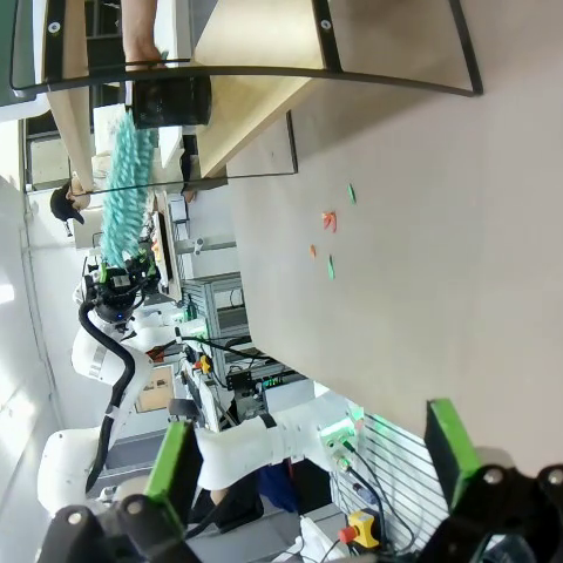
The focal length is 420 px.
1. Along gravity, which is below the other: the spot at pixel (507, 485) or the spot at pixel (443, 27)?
the spot at pixel (443, 27)
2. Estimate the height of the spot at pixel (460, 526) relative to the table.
0.248 m
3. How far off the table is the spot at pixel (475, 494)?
0.237 m
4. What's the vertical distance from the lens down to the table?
0.309 m
